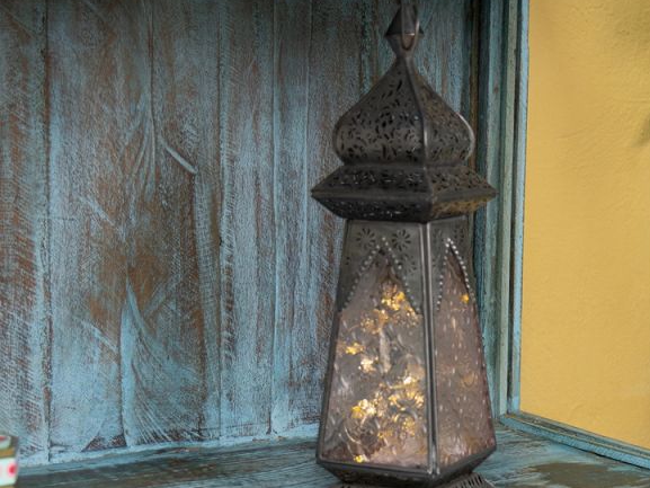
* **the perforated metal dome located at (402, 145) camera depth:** 167 cm
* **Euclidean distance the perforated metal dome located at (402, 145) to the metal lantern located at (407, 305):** 13 cm
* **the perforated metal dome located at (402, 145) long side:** 17 cm
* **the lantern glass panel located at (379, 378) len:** 17 cm
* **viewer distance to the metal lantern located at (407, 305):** 170 cm
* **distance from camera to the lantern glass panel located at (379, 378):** 172 cm
